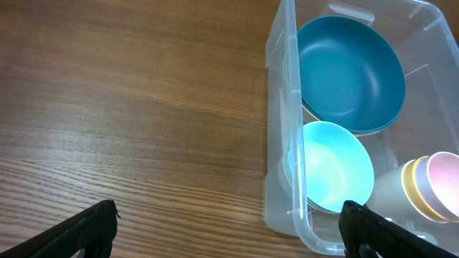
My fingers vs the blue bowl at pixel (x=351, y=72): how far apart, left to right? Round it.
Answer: right by 9 inches
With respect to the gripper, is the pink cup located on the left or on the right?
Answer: right
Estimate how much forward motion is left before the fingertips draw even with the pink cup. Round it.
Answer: 6 inches
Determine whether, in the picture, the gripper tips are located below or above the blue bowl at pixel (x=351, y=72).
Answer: below
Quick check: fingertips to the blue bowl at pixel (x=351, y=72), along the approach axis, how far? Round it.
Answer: 14 inches
